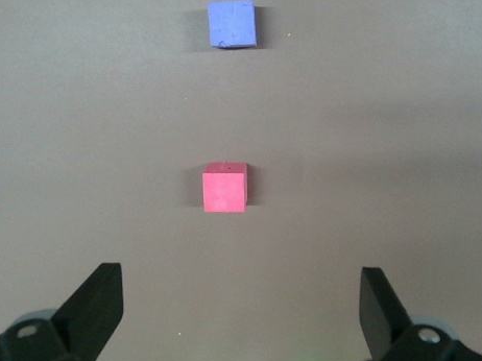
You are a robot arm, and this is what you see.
The left/right gap between the gripper fingers and the pinkish-red cube at (225, 178) measures 2.0 in left.
Lining the jaws up with the purple-blue cube at (230, 17) requires a translation of 1.6 in left and 7.4 in up.
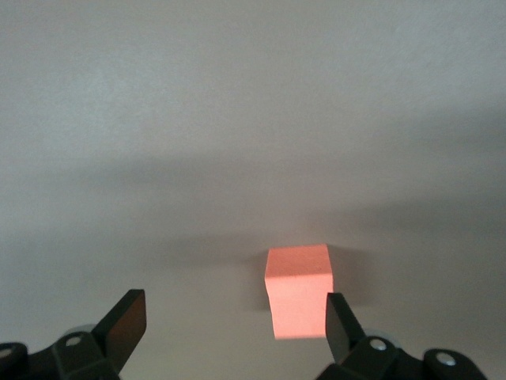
The left/right gap between the gripper fingers and the orange block at (299, 281) measures 1.8 in right.
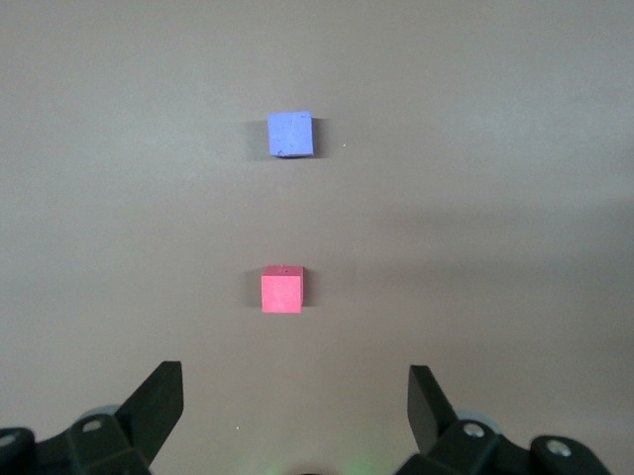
The left/right gap between the gripper fingers and the purple-blue cube at (289, 128) measures 1.3 in left.
